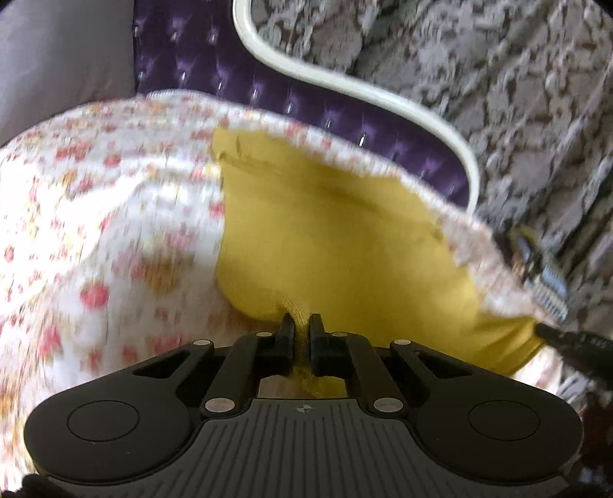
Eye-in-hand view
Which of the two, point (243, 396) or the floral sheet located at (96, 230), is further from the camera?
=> The floral sheet located at (96, 230)
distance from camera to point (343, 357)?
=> 0.094 meters
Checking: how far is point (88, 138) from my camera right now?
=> 0.284 meters
